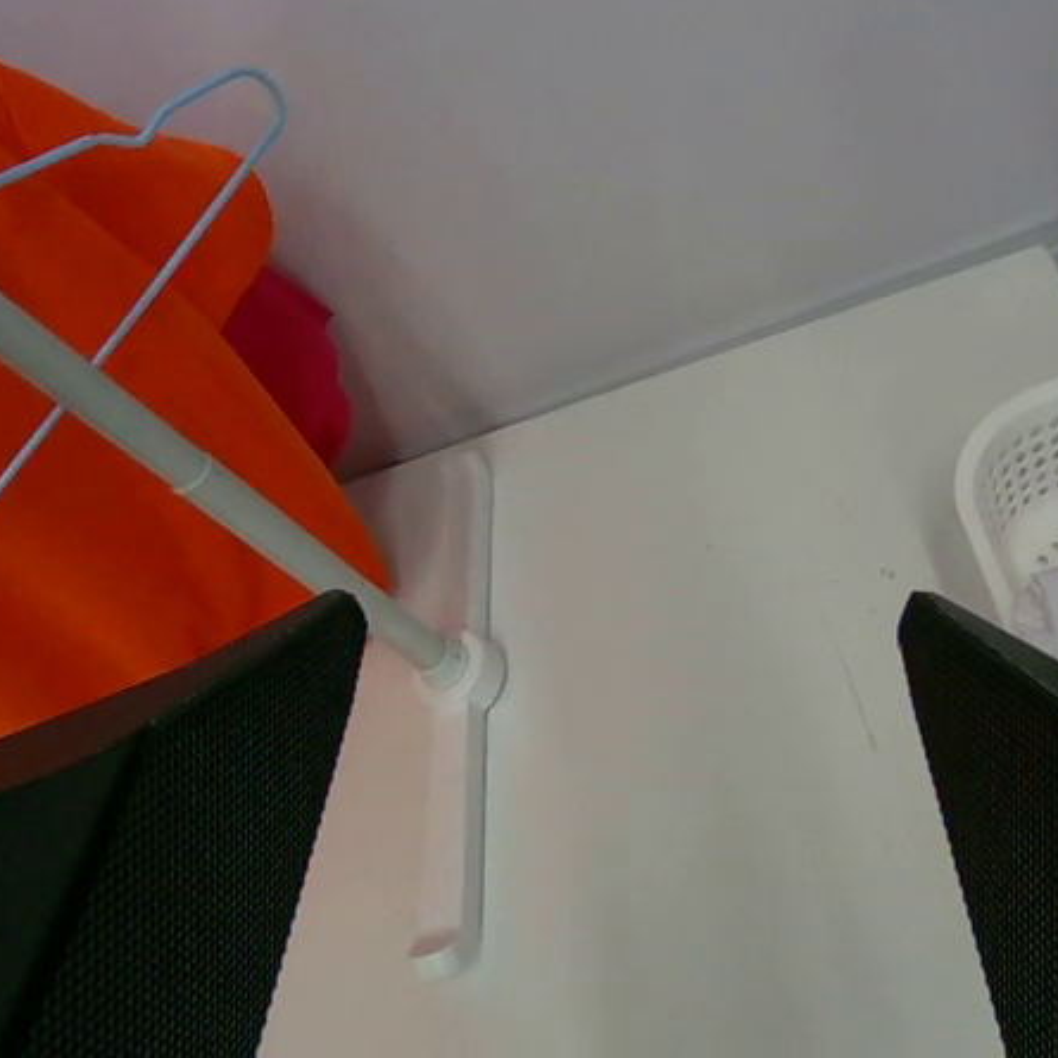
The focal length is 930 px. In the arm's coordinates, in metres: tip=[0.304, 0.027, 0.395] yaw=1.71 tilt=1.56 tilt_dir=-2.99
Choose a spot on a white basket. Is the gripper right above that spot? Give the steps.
White basket: at (1035, 476)
Where the gripper would land: (941, 1003)
Offset right in the picture ≈ 0.105 m
Offset up in the picture ≈ 0.254 m
Picture right, in the arm's axes = (cos(yaw), sin(yaw)) = (cos(1.71), sin(1.71)) = (-0.139, 0.990)
Picture up, in the arm's axes = (-sin(yaw), cos(yaw)) = (-0.990, -0.139)
Move = offset right · picture right + offset up · picture up = 0.105 · (-0.139, 0.990) + 0.254 · (-0.990, -0.139) = (-0.266, 0.069) m
Target = tip + move = (0.304, 0.027) + (-0.266, 0.069) = (0.038, 0.096) m
Length of the move = √((-0.266)² + 0.069²) = 0.275 m
Lined up (within 0.02 m)? 0.275 ≥ 0.02, so no
